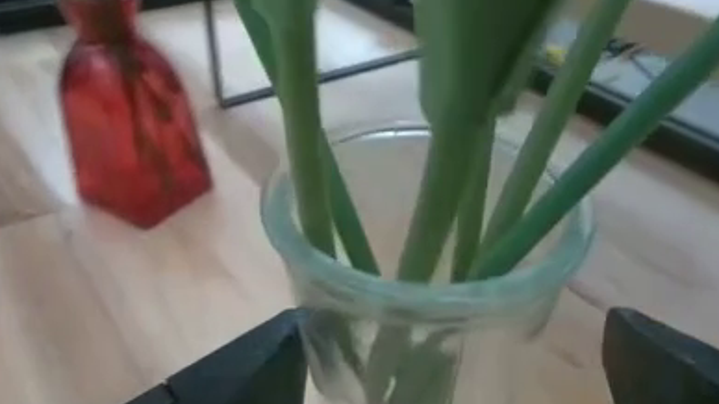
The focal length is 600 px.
Input: Who's closer to the camera, pixel <91, 297> or pixel <15, 390>?
Output: pixel <15, 390>
Input: Which is closest to the camera between pixel <67, 197> and pixel <136, 334>?
Output: pixel <136, 334>
Input: I need the actual distance from pixel <369, 99> to pixel <91, 297>, not the on-screen one. Answer in inches. Number only.
Output: 9
Input: I want to know how far pixel <377, 10> is from the camera. Answer in inches. Number only.
Output: 23
Input: Q: distance between pixel <15, 390> and pixel <136, 334>? Answer in inches. Number only.
Output: 2
Input: How far does pixel <76, 189> lie from the point of view of this shot? Answer in inches. Number only.
Output: 13
Input: Give me the range from the camera to pixel <369, 99>. Answer in inches. Number only.
Output: 17
